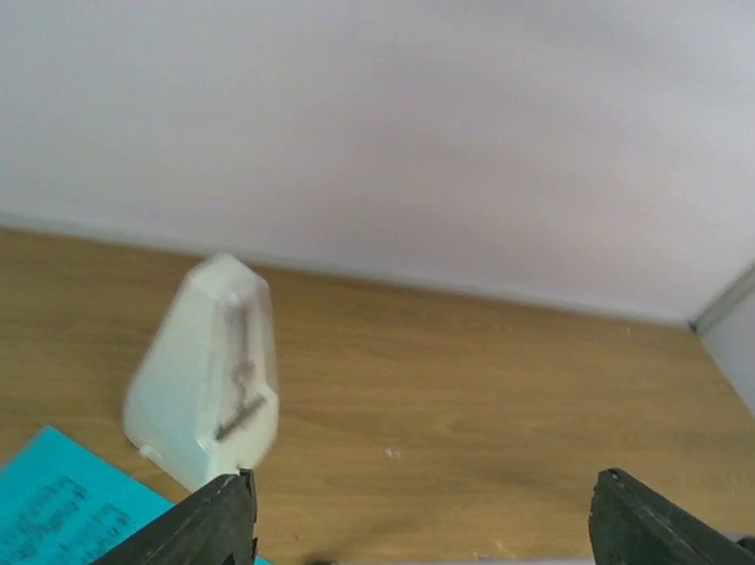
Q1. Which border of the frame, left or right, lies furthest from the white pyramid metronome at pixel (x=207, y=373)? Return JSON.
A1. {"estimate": "right"}

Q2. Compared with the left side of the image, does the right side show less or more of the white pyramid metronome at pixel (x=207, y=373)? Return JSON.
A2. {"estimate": "less"}

